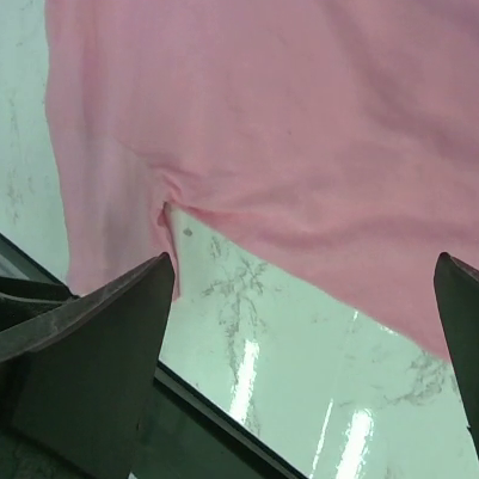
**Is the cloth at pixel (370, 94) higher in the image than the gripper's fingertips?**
Yes.

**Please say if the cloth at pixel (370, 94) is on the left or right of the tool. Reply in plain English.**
Aligning the TCP with the cloth at pixel (370, 94) requires a shift to the right.

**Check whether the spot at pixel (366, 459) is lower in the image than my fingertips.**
Yes.

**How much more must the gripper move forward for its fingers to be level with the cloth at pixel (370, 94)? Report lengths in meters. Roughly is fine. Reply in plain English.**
To be level with the cloth at pixel (370, 94), the gripper must still advance 0.16 m.

